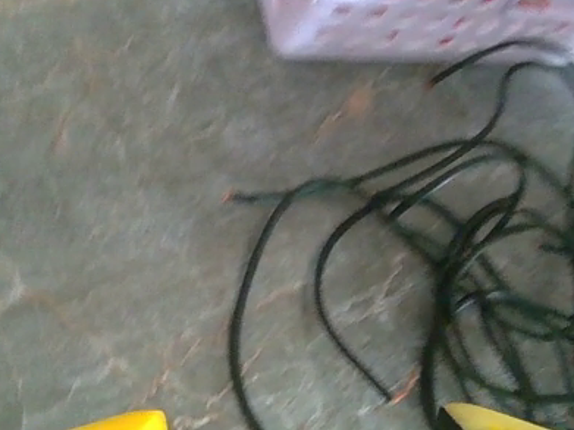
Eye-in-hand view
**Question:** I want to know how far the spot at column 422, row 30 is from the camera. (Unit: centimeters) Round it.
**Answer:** 24

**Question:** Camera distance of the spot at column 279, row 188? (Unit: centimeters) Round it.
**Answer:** 23

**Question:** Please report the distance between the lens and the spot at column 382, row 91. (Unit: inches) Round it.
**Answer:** 10

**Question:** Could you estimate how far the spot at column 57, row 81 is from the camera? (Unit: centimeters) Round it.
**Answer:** 20

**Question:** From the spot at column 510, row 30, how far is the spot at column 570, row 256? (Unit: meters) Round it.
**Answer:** 0.11

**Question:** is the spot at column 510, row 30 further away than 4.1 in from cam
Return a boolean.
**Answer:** True

